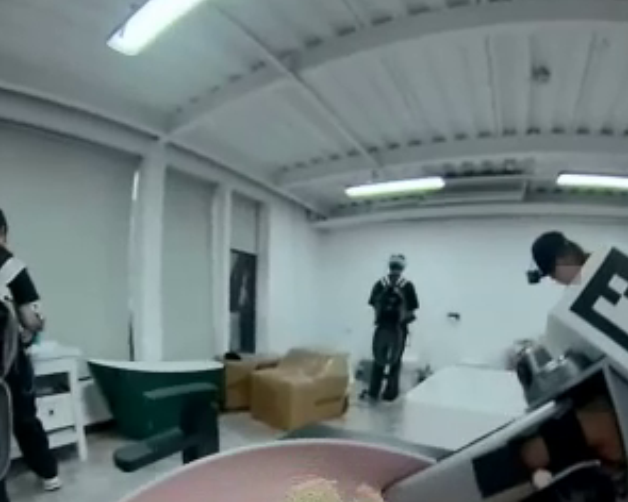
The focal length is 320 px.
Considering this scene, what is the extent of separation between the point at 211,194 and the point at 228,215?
0.33 m

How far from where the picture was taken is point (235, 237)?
419.7 cm

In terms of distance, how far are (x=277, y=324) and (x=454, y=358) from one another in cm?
261.9

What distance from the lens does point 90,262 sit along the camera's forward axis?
2.55 metres

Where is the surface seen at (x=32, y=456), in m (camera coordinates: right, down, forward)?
(-1.530, 0.965, 1.133)

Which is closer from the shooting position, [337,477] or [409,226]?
[337,477]

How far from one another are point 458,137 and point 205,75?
2.46 metres

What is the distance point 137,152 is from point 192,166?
2.163 feet

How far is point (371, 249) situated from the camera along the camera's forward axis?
17.104ft

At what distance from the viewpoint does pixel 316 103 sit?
2.72 meters

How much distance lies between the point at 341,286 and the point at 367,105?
118.66 inches

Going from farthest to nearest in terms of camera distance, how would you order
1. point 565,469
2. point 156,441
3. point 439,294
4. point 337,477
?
point 439,294 → point 156,441 → point 337,477 → point 565,469

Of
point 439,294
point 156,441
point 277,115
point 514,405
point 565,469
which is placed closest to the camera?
point 565,469

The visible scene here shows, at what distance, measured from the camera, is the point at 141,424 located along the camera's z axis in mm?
2057

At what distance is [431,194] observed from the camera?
4.56 metres

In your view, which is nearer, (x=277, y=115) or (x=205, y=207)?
(x=277, y=115)

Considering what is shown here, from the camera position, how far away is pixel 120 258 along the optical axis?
282.6 cm

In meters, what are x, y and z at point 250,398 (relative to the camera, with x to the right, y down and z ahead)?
(-0.605, 1.354, 2.743)

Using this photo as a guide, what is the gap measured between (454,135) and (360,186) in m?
1.23

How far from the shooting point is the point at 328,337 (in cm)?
527.0

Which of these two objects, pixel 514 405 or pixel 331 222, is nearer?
pixel 514 405

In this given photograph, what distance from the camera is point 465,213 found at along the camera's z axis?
4.34 metres

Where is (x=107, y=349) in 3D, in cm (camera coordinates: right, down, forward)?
(-187.6, 78.7, 251.4)
